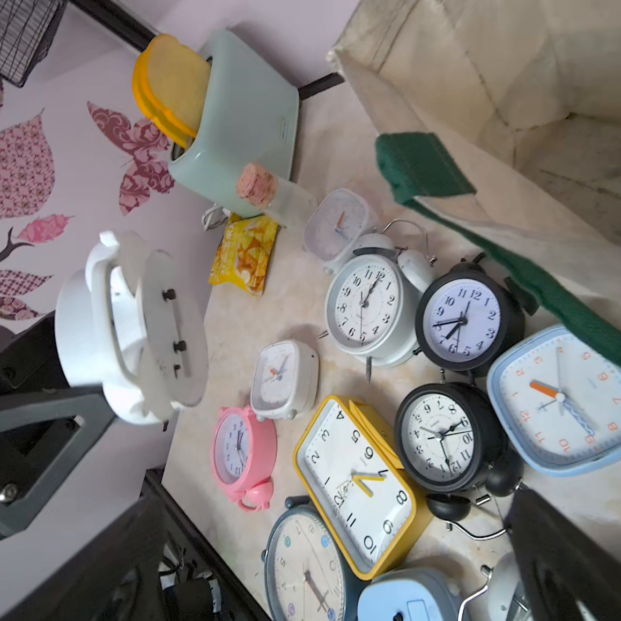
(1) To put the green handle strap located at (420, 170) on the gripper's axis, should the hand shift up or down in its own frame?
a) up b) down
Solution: a
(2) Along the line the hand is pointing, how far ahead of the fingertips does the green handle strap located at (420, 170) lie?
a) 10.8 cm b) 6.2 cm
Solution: a
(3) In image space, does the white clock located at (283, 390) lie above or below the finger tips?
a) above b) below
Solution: a
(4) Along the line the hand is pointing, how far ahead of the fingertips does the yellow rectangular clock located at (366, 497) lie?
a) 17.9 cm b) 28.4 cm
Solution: a
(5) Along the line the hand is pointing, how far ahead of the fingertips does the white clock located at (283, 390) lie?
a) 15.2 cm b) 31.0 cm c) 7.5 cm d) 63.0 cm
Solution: b
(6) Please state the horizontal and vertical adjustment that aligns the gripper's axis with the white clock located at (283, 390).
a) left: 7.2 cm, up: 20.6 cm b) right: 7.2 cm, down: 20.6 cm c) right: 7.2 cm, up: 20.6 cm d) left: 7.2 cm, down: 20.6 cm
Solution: d
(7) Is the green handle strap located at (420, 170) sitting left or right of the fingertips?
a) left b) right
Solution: b
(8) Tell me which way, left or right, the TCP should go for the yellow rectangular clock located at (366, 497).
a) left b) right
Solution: b
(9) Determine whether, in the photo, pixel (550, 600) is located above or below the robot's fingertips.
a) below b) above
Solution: a
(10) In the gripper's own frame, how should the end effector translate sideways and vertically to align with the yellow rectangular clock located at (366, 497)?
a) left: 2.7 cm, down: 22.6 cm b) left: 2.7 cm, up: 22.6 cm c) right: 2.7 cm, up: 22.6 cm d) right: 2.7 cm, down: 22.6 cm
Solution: d
